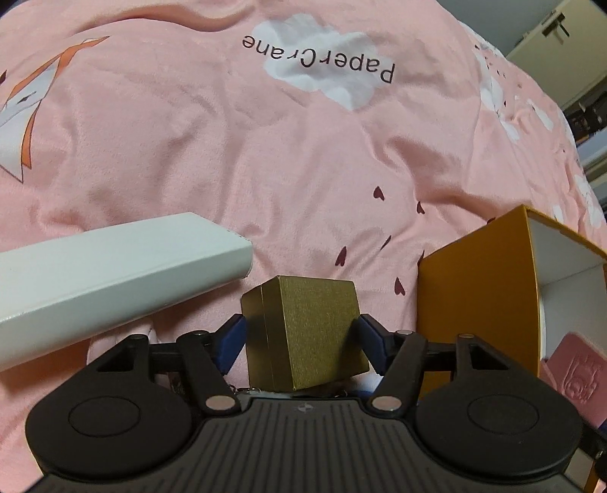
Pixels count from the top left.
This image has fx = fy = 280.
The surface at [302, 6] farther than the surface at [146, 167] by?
With the surface at [146, 167] set to zero depth, the surface at [302, 6] sits at 87 mm.
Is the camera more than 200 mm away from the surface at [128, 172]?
no
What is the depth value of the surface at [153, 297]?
The picture puts the surface at [153, 297] at a depth of 98 mm.
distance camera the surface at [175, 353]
The depth at the surface at [175, 353] is 83 mm.
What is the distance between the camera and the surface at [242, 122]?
The estimated depth of the surface at [242, 122] from the camera is 197 mm.
